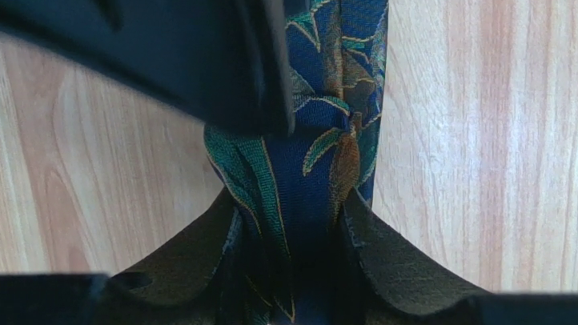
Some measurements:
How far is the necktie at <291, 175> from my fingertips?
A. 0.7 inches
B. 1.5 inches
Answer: B
